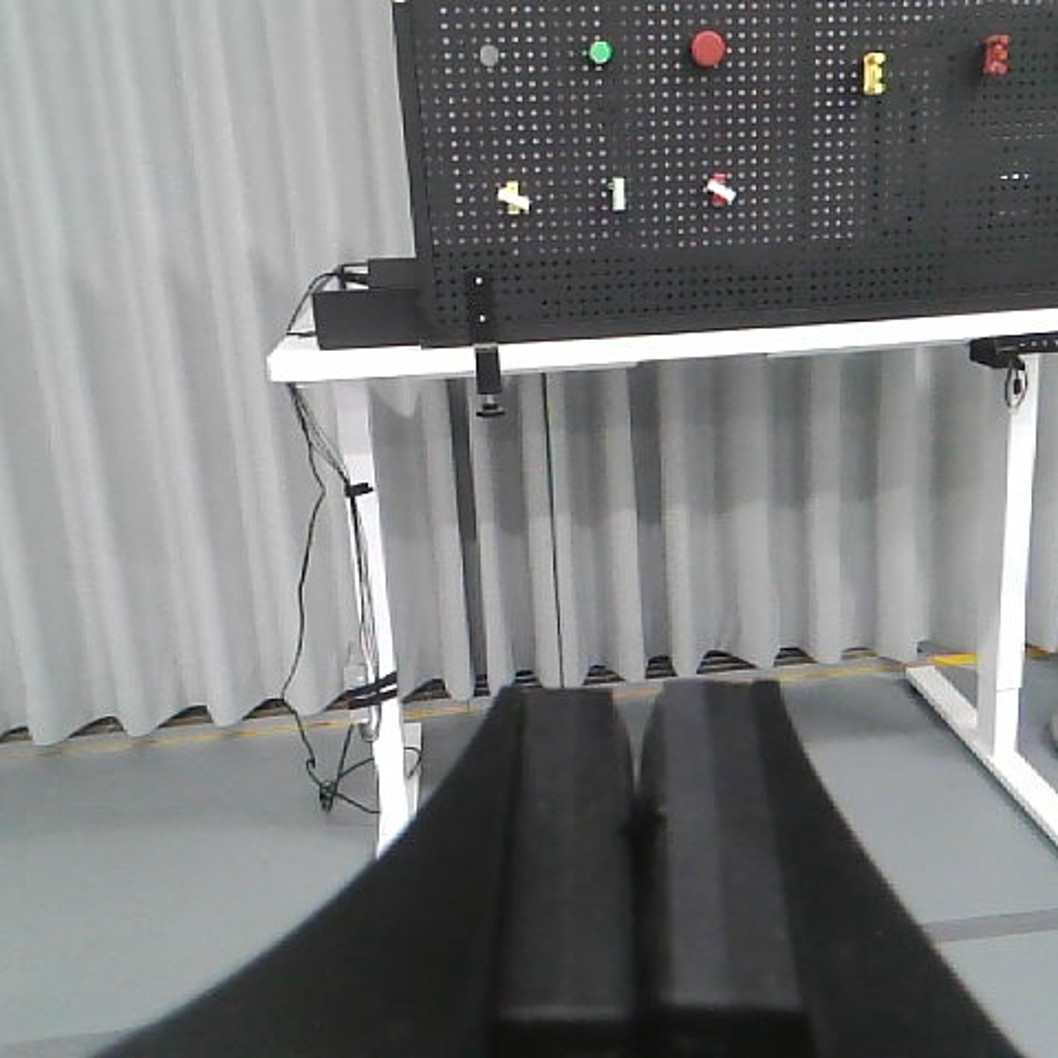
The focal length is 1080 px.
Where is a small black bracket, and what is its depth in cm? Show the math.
Location: (477, 285)
Edges: (478, 273), (491, 418)
Span in pixels = √((491 - 478)² + (418 - 273)²) = 146 px
True span ≈ 17.7 cm
Depth = focal length × true span / span in pixels = 1080 × 17.7 / 146 = 130.9 cm
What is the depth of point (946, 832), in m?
1.773
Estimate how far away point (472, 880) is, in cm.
8.0
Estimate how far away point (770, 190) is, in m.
1.352
